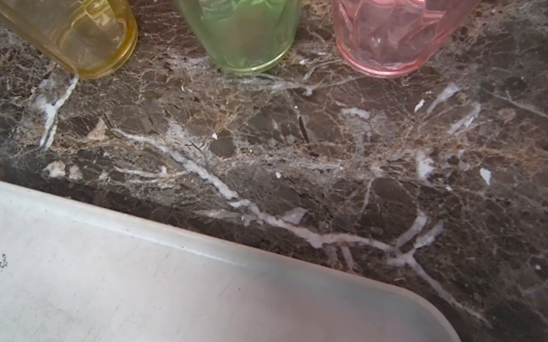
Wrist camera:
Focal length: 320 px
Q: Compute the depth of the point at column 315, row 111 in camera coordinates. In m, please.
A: The depth is 0.196 metres.
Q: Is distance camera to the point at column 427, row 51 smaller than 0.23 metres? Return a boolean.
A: true
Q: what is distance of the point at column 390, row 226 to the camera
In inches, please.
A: About 6.7 inches from the camera.
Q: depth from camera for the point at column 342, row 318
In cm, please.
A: About 15.4 centimetres.
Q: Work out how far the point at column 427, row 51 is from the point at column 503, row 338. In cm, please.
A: Roughly 13.8 centimetres.
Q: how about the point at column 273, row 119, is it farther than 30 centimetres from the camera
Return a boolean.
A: false
